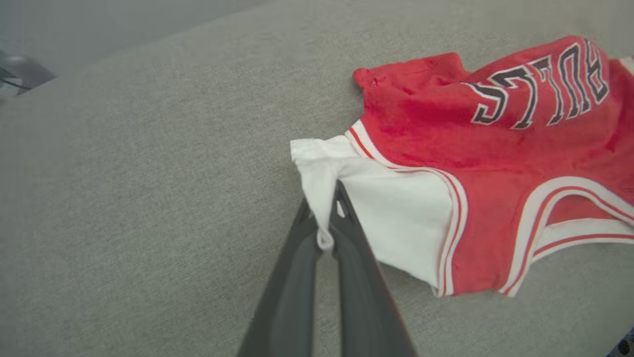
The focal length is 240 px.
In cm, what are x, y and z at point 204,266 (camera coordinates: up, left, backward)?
(-7.4, 8.6, -18.4)

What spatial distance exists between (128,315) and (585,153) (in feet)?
1.376

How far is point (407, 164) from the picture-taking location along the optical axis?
19.4cm

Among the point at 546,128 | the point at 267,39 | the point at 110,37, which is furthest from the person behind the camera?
the point at 110,37

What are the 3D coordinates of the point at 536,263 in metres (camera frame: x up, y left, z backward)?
(-0.082, -0.193, -0.204)

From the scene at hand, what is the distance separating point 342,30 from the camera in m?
0.269

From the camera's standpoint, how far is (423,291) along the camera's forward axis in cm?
18.9

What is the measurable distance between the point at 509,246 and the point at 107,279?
1.017ft

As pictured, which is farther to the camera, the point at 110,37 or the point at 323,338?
the point at 110,37

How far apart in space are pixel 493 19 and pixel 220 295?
41.9 centimetres

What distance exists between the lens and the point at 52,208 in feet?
0.635

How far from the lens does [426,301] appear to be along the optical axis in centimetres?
18.8

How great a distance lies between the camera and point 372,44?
0.261 metres

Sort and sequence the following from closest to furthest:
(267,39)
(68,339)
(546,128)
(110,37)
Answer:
(68,339), (546,128), (267,39), (110,37)

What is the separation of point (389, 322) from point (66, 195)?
272 mm

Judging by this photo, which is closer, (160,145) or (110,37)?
(160,145)

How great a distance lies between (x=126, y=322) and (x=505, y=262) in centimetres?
28.7

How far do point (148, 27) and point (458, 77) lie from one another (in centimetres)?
53.0

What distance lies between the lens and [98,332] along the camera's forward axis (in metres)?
0.168

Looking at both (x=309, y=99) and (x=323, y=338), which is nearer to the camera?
(x=323, y=338)

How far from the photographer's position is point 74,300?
173mm

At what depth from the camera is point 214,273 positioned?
0.599ft

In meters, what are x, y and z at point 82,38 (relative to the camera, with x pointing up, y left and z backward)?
(0.234, 0.418, -0.408)
